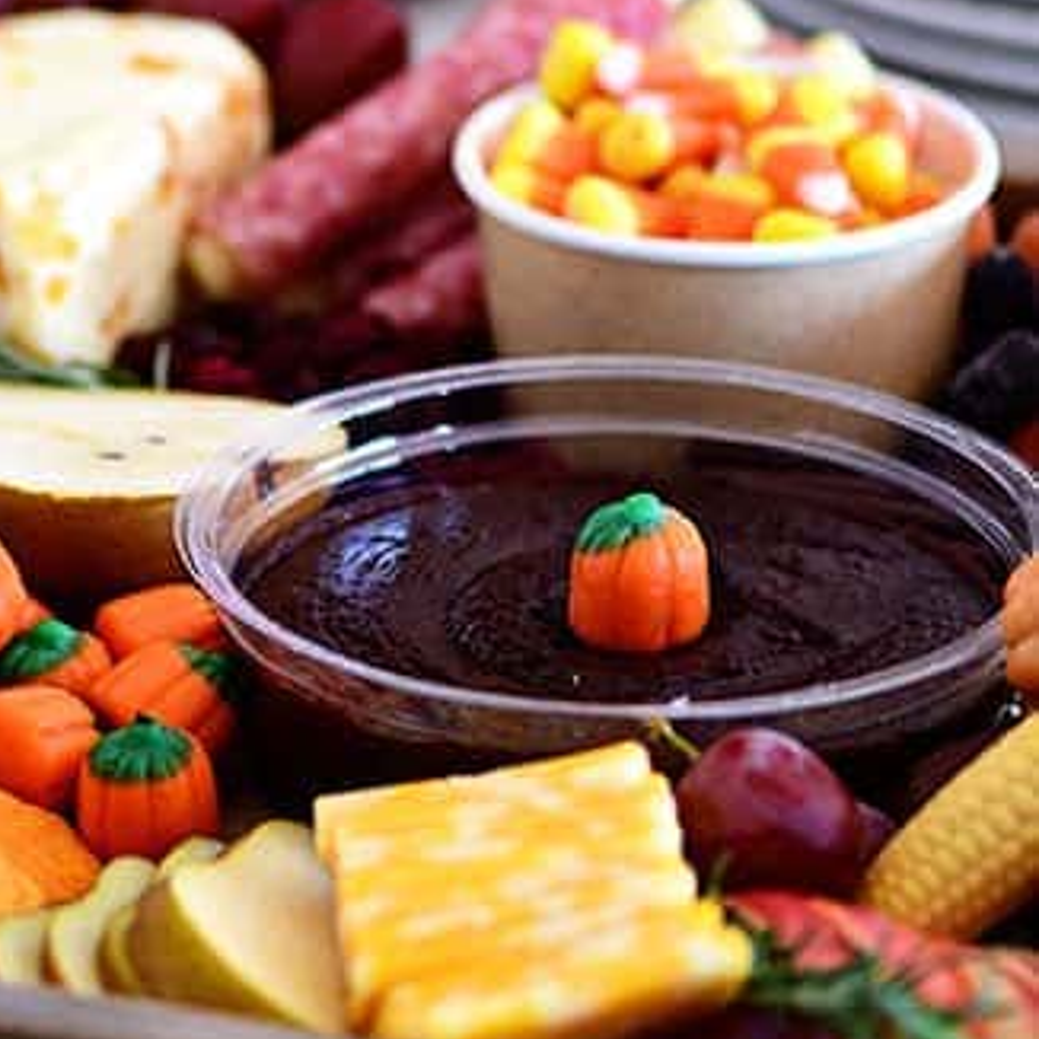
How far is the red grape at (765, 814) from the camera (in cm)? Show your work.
Endpoints: (679, 816), (874, 816)
True span ≈ 2.5 cm
Span in the image = 874 − 679 = 195 px
Focal length ≈ 6290 px
Depth = focal length × true span / span in the image = 6290 × 2.5 / 195 = 80.6 cm
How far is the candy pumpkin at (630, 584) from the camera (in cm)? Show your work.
Endpoints: (640, 491), (640, 658)
True span ≈ 2.3 cm
Span in the image = 658 − 491 = 167 px
Depth = focal length × true span / span in the image = 6290 × 2.3 / 167 = 86.6 cm
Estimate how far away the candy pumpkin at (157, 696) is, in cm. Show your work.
Endpoints: (94, 705), (231, 705)
True span ≈ 1.9 cm
Span in the image = 231 − 94 = 137 px
Depth = focal length × true span / span in the image = 6290 × 1.9 / 137 = 87.2 cm
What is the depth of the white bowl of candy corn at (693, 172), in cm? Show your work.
Endpoints: (455, 175), (1000, 175)
True span ≈ 8.3 cm
Span in the image = 1000 − 455 = 545 px
Depth = focal length × true span / span in the image = 6290 × 8.3 / 545 = 95.8 cm
